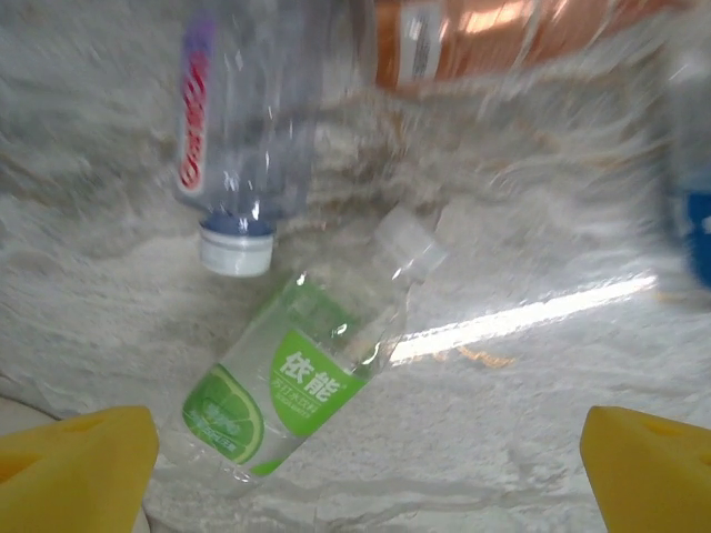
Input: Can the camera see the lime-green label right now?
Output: yes
